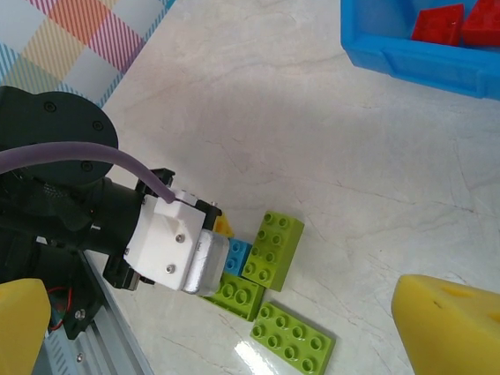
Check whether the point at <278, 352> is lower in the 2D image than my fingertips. Yes.
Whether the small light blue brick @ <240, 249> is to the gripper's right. yes
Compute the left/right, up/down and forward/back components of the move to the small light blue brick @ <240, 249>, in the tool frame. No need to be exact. Shift 0.02m right, 0.14m down and 0.18m forward.
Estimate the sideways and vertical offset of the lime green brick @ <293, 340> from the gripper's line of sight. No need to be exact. The offset is 0.06m right and 0.17m down.
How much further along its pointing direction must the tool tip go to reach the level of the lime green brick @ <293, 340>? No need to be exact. Roughly 0.11m.
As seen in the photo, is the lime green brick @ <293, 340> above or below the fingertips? In the photo, the lime green brick @ <293, 340> is below the fingertips.
